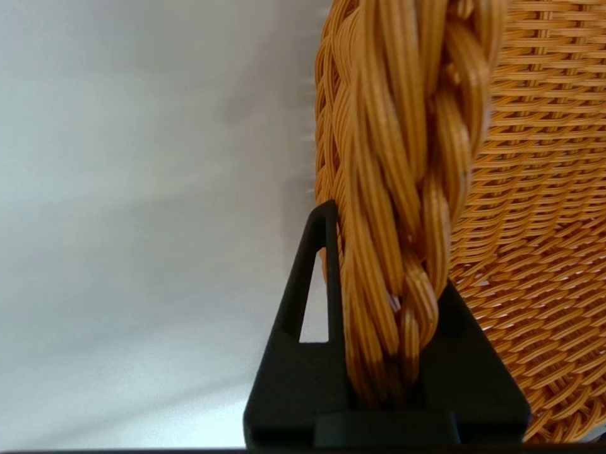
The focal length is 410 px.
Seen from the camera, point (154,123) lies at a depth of 5 inches.
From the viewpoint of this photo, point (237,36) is 5 inches away.
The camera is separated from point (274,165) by 6 inches.
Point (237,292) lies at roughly 7 inches from the camera.
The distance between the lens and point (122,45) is 5 inches.
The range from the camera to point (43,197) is 5 inches.
